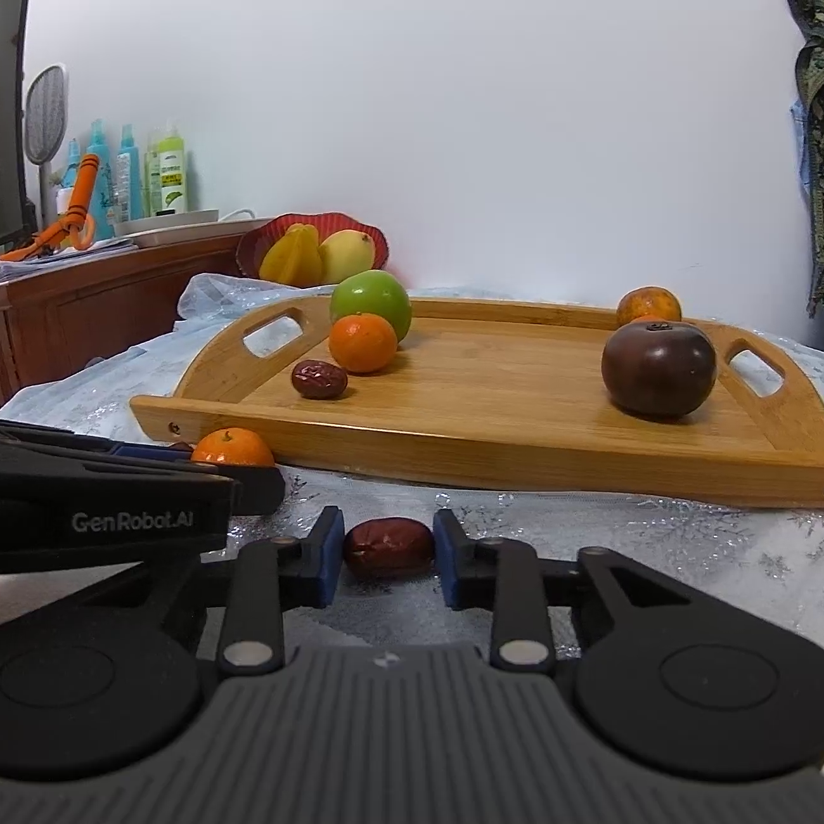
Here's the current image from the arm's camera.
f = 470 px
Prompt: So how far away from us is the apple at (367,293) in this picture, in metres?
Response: ~0.313 metres

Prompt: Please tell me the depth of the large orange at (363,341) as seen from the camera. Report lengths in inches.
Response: ~10.9 inches

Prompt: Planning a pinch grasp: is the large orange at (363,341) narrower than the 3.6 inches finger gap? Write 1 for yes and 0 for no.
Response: 1

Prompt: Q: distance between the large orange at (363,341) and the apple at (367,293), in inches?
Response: ~2.0 inches

